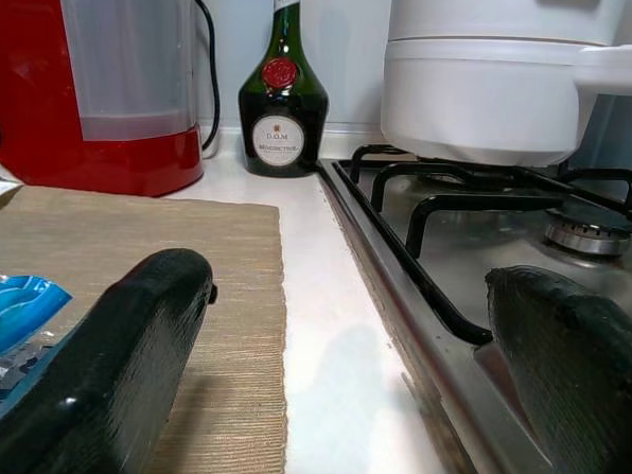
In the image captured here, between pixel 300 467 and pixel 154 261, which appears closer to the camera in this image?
pixel 154 261

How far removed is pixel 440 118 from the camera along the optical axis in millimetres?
352

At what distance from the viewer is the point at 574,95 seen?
1.083 feet

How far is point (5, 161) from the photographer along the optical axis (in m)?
0.337

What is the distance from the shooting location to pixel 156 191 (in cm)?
37.5

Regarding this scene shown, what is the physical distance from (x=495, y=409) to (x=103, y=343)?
4.53 inches

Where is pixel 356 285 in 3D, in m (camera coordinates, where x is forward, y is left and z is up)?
(0.234, -0.022, -0.027)

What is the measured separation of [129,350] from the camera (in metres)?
0.061

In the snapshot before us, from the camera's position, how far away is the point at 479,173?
1.213 ft

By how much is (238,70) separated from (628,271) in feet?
1.478

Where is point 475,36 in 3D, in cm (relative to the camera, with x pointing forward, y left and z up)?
(32.3, -12.1, 15.3)

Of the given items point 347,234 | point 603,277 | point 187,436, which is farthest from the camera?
point 347,234

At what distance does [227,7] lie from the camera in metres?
0.494

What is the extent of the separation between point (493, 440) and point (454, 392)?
0.022 m

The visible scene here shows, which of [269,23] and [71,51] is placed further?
[269,23]

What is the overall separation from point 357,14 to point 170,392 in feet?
1.737

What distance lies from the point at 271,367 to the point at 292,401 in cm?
1.5

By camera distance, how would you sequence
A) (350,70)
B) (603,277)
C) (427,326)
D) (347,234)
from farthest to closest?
(350,70) > (347,234) > (603,277) > (427,326)

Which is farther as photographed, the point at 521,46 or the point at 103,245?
the point at 521,46

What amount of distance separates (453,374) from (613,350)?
0.087 m

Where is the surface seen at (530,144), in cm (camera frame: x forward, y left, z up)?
(34.0, -17.1, 7.4)

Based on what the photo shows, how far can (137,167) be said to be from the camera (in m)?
0.355

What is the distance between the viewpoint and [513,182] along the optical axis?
358mm
